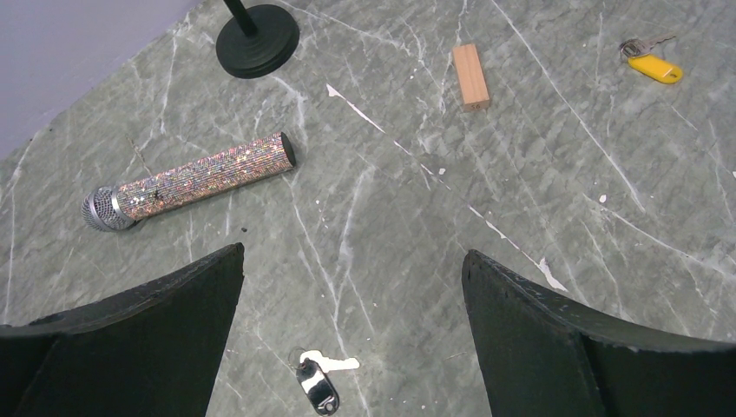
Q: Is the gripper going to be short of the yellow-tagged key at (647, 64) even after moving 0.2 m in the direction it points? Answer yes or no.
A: yes
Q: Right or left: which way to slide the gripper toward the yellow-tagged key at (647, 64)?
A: Pretty sure it's right.
